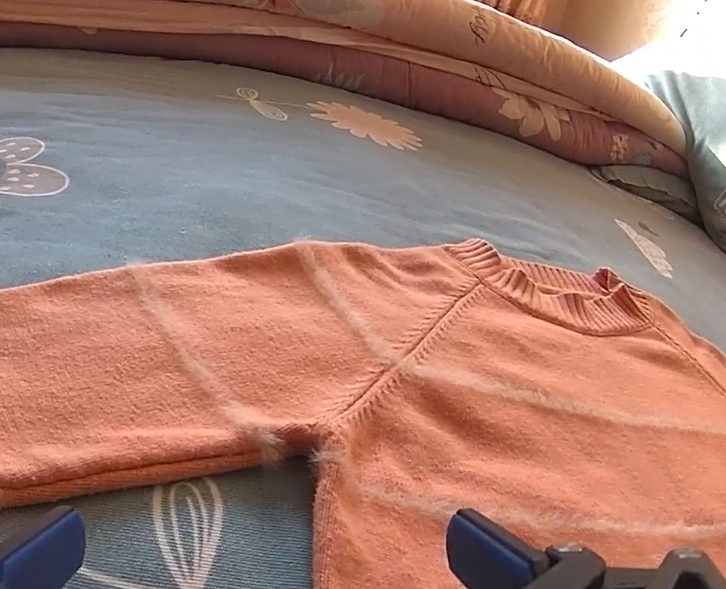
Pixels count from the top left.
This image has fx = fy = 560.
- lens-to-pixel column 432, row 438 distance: 27 cm
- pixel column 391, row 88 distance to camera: 86 cm
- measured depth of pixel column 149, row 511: 19 cm
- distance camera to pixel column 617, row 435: 32 cm
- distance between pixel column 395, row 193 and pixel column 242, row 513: 38 cm
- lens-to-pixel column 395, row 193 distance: 53 cm
